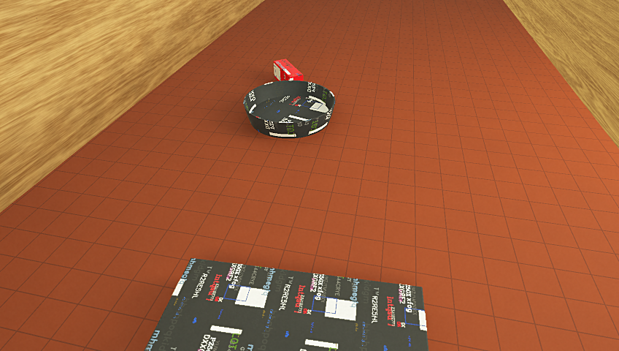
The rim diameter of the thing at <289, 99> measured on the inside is 9.9 centimetres.
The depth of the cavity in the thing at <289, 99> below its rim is 1.8 centimetres.
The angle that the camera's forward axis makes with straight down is 51°.
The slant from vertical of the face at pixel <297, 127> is 12°.
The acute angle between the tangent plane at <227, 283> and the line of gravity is 90°.
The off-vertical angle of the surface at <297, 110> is 90°.
